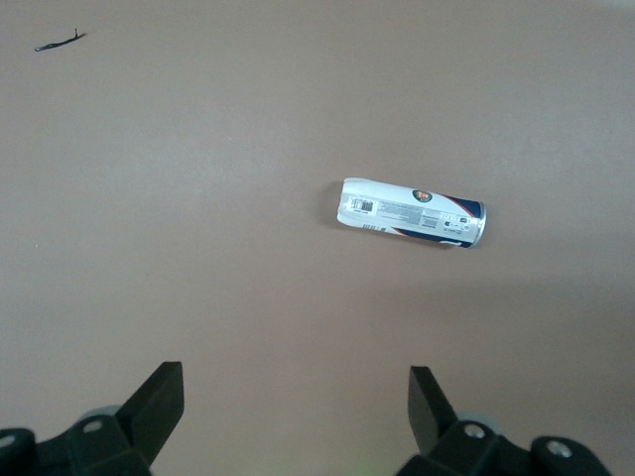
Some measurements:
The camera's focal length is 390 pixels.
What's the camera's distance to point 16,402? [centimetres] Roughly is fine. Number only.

69

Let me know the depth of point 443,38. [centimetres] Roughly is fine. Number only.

60

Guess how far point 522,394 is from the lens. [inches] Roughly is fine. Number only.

26

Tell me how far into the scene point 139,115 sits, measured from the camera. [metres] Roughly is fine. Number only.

0.63

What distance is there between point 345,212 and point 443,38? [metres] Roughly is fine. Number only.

0.32

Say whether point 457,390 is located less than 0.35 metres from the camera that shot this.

no

